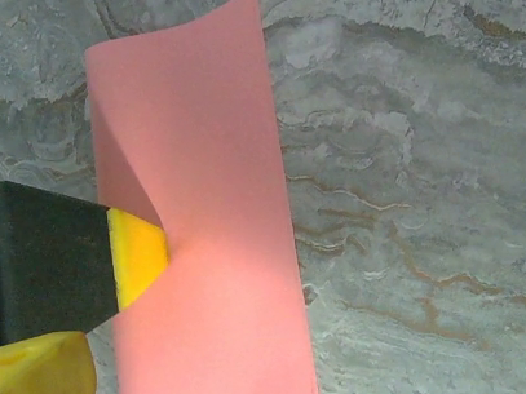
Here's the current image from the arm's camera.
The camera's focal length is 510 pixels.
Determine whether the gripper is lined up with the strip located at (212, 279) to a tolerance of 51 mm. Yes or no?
no
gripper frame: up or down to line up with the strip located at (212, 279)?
down
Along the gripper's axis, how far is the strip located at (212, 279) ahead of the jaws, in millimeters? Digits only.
95
